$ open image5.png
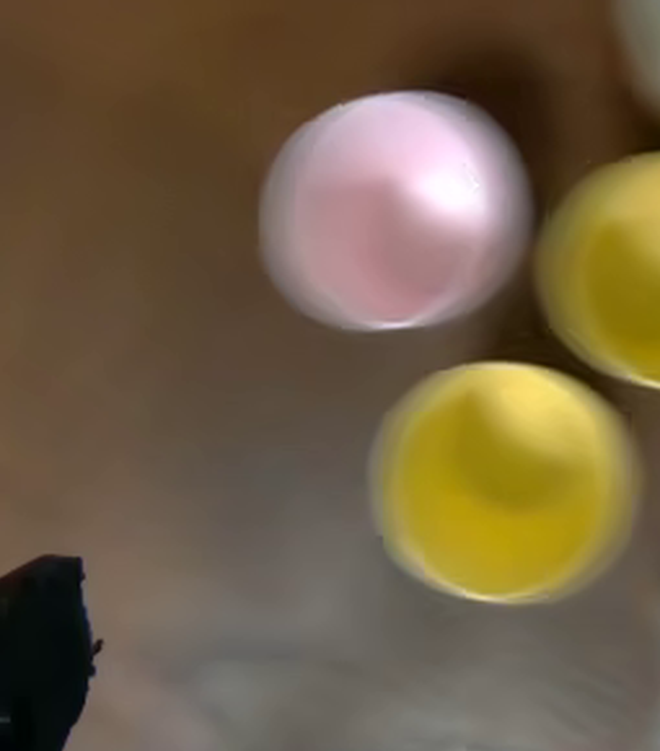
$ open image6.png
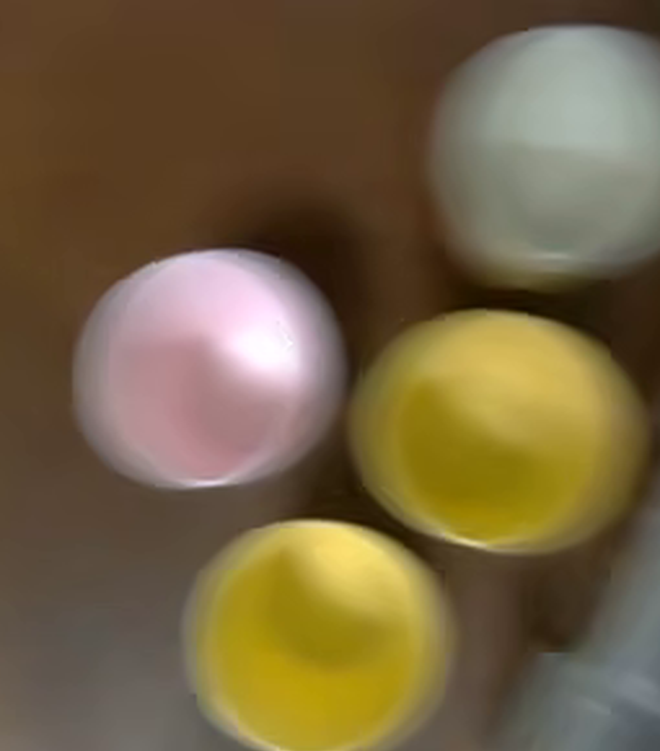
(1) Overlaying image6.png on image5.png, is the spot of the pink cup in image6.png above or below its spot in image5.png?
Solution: Below
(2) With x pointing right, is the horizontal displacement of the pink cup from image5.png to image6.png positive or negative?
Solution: Negative
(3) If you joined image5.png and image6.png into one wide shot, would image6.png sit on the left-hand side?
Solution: No
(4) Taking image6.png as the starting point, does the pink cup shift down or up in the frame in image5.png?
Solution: Up
